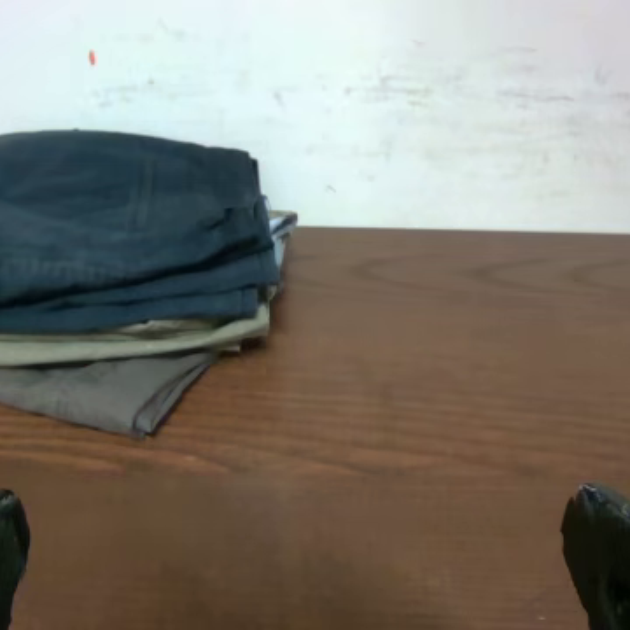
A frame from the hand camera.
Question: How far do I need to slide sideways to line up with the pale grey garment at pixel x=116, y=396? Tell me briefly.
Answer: 10.8 centimetres to the left, roughly.

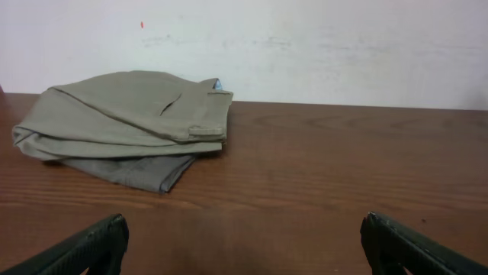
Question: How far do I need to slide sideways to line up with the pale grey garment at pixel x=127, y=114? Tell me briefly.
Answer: 18.2 centimetres to the left, roughly.

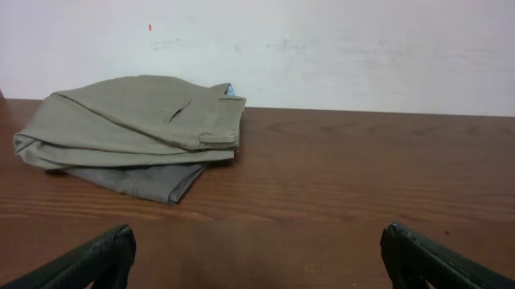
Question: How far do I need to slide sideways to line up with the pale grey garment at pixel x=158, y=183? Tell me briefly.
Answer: 13.0 centimetres to the left, roughly.

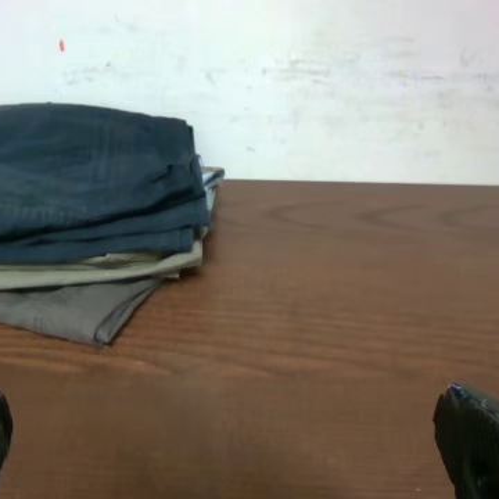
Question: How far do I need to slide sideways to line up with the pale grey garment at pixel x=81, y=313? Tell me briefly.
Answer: 10.8 centimetres to the left, roughly.

